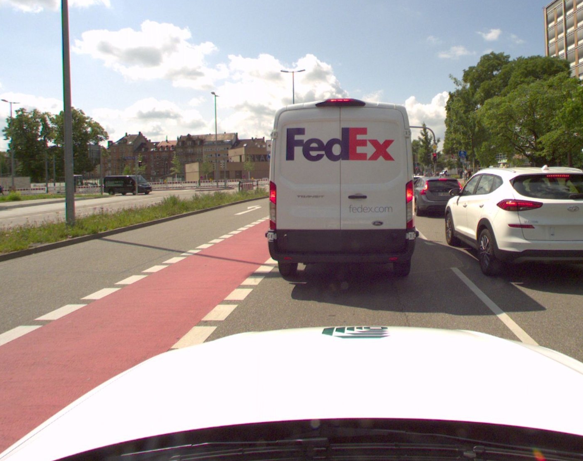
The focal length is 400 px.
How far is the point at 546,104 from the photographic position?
24.8 m

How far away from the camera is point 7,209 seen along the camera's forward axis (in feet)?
82.8

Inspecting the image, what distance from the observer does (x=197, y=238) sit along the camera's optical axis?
1055 cm

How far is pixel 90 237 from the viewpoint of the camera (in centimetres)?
1072

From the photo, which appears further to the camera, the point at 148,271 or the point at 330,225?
the point at 148,271

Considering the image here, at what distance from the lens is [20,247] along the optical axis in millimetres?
8910

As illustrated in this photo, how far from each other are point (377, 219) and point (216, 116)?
5219 cm

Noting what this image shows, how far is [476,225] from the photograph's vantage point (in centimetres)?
622

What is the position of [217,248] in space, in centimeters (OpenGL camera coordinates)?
(-152, -34, -909)

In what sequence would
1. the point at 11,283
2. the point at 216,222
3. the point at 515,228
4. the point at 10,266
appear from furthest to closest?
the point at 216,222 → the point at 10,266 → the point at 11,283 → the point at 515,228

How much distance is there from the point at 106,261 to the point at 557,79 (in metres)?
31.1

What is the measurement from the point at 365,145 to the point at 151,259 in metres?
4.84

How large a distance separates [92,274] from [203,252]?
214 cm

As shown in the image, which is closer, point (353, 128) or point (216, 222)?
point (353, 128)

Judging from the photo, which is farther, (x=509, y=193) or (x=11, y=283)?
(x=11, y=283)

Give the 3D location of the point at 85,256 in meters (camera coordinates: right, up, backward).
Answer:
(-3.92, -0.43, -8.65)

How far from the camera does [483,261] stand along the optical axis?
19.8 feet

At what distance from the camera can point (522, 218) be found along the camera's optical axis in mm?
5338

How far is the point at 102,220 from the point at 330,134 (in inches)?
345

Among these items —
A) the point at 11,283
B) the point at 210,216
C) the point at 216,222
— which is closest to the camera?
the point at 11,283

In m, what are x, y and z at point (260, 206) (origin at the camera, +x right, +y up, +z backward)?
(-1.37, 1.22, -20.19)

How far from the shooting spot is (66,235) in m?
10.8

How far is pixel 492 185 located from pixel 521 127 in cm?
2625
